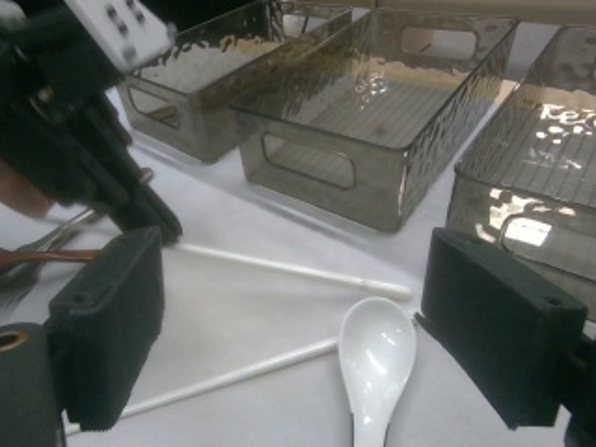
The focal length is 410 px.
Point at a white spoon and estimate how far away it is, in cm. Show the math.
Pixel: (377, 330)
Edge pixels: (341, 372), (408, 372)
Span in the image = 408 - 341 = 67 px
Physical span ≈ 3.6 cm
Depth = focal length · physical span / span in the image = 410 · 3.6 / 67 = 22.0 cm
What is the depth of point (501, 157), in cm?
33.6
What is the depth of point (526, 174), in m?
0.333
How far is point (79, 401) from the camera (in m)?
0.068
